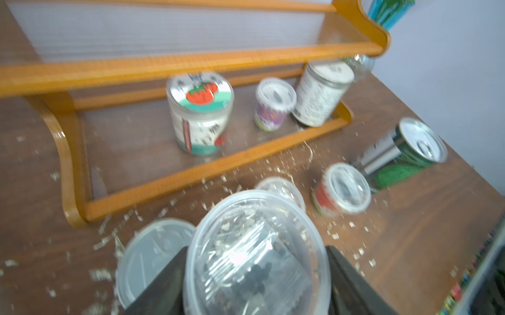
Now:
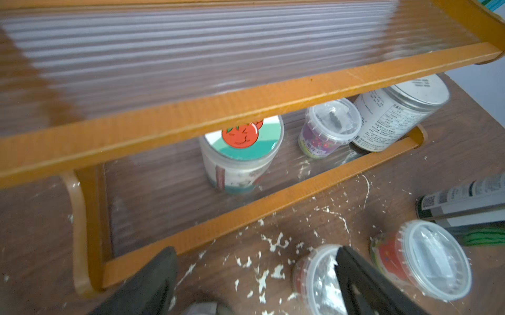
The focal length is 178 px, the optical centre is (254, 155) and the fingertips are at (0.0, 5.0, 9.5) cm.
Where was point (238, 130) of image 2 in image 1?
[199, 94]
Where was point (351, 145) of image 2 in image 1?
[297, 122]
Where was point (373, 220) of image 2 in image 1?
[314, 176]
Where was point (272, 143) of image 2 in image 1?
[224, 102]
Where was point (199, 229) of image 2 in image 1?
[170, 179]
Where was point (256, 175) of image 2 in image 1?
[215, 132]
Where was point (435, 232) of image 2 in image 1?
[349, 171]
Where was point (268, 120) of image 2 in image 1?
[222, 88]
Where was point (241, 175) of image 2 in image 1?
[202, 129]
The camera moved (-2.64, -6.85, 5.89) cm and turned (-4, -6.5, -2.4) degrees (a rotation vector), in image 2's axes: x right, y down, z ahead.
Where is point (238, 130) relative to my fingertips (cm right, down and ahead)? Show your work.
Match in image 1: (199, 94)
Lens distortion: small
Corrected for the turn = (199, 94) rotated by (4, 6.5, 2.4) degrees = (222, 80)
Disparity in y = 80 - 130 = -50 px
Pixels from centre = 80 - 155 = -75 px
Depth = (focal length * move down - pixels from centre * move ahead) / disparity = (178 * (-6.85) - (-75) * 5.89) / (-50) = (-1219.3 - (-441.75)) / (-50) = -777.55 / (-50) = 15.6 cm
Right of the camera = (x - centre x) * depth / focal length = (238 - 254) * 15.6 / 178 = -1.4 cm
Down from the camera = (y - centre y) * depth / focal length = (130 - 155) * 15.6 / 178 = -2.2 cm
From the fingertips = (right, down, depth) - fingertips = (-1.4, -2.2, 15.6) - (0.0, 5.0, 9.5) = (-1.4, -7.2, 6.1) cm
If I closed now, would that point be between the fingertips? no
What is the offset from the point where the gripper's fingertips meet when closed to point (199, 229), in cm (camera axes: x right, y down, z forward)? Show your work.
Match in image 1: (170, 179)
Lens distortion: small
Corrected for the turn = (170, 179) rotated by (4, 6.5, 2.4) degrees = (193, 163)
Disparity in y = 163 - 229 = -66 px
Pixels from centre = 163 - 155 = 8 px
Depth = (focal length * move down - pixels from centre * move ahead) / disparity = (178 * (-6.85) - 8 * 5.89) / (-66) = (-1219.3 - 47.12) / (-66) = -1266.42 / (-66) = 19.2 cm
Right of the camera ≈ -6.0 cm
Down from the camera ≈ 7.5 cm
From the fingertips = (right, down, depth) - fingertips = (-6.0, 7.5, 19.2) - (0.0, 5.0, 9.5) = (-6.0, 2.5, 9.7) cm
If I closed now, would that point be between the fingertips? no
